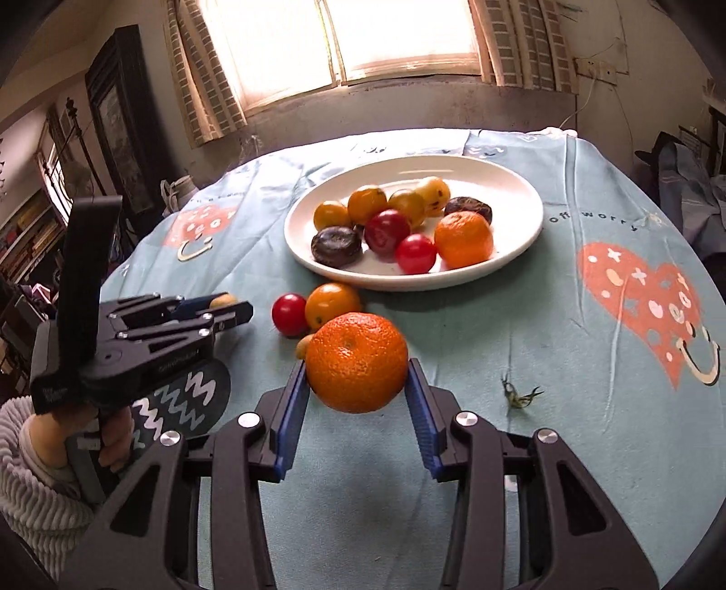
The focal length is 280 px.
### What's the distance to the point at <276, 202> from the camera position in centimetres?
About 38.9 cm.

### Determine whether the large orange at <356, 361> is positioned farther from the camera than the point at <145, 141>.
Nope.

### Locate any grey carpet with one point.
I'd need a view that shows the grey carpet, and this one doesn't.

